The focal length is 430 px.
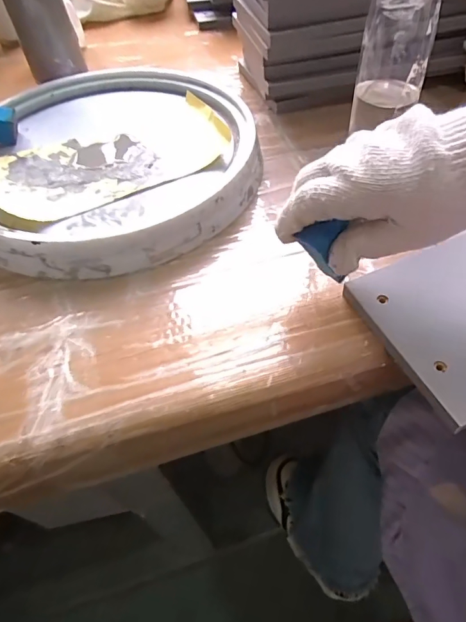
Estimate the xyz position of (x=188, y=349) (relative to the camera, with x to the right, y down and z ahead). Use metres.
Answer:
(-0.031, 0.028, 0.307)

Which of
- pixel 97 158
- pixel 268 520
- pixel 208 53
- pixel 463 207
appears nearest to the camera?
pixel 463 207

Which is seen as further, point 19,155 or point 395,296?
point 19,155

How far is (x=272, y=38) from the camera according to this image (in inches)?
17.69

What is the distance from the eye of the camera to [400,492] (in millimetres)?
358

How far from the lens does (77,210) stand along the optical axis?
389mm

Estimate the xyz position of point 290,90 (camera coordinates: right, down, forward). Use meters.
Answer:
(0.067, -0.253, 0.496)

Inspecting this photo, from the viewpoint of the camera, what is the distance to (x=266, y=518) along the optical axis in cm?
80.0

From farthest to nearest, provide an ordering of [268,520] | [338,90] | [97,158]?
[268,520], [338,90], [97,158]

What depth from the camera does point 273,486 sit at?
0.72 m

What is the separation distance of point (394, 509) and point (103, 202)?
37.4 centimetres

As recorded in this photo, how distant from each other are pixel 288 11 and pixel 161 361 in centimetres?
38.1

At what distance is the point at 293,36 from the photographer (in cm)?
45.6

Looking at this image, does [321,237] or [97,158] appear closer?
[321,237]

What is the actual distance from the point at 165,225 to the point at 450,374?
0.24 metres

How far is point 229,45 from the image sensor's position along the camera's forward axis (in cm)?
65.1

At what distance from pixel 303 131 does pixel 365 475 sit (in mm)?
385

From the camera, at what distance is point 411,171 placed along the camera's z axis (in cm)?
22.2

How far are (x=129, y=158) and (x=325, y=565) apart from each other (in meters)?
0.57

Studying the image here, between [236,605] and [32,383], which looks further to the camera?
[236,605]

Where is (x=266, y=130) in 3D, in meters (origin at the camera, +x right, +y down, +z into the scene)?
(0.039, -0.205, 0.492)

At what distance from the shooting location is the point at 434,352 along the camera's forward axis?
0.920ft
